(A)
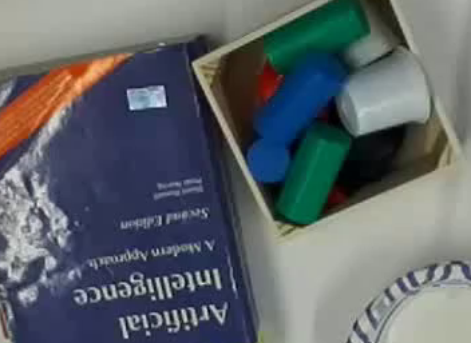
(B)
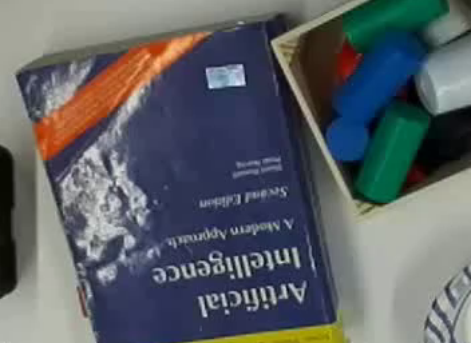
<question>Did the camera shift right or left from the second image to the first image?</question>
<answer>right</answer>
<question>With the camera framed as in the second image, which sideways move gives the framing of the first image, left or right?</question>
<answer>right</answer>
